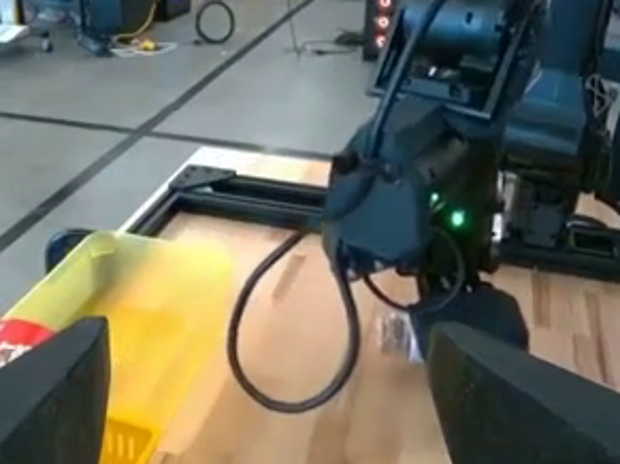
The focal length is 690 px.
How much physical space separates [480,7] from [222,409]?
1.005 feet

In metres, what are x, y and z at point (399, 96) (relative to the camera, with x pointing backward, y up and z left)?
(-0.389, 0.074, -0.047)

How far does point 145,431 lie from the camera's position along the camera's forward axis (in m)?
0.388

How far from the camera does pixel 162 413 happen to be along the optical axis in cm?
44.9

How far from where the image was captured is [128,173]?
108.83 inches

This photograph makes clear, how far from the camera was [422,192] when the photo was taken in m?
0.366

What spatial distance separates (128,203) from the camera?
100.09 inches

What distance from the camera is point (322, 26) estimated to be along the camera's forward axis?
4.986 meters

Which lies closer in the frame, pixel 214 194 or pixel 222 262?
pixel 222 262

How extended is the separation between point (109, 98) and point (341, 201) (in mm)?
3351

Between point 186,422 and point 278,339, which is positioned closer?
point 186,422

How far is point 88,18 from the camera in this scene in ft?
14.081

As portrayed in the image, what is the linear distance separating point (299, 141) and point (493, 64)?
2796 millimetres

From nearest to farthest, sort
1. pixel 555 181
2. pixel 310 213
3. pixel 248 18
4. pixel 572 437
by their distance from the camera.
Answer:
pixel 572 437
pixel 555 181
pixel 310 213
pixel 248 18

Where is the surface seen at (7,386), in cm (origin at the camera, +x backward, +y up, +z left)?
(-7.5, -1.8, 3.5)

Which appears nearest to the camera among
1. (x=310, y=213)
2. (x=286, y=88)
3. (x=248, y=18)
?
(x=310, y=213)

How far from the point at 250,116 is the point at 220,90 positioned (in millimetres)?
422

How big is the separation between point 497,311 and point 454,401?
0.338m

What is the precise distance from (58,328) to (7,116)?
3090mm

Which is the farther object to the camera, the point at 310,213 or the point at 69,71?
the point at 69,71

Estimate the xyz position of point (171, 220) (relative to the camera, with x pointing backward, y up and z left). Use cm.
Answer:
(-71.9, 1.3, 14.8)

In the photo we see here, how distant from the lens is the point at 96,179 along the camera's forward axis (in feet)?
8.881

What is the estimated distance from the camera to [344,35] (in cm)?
464.5
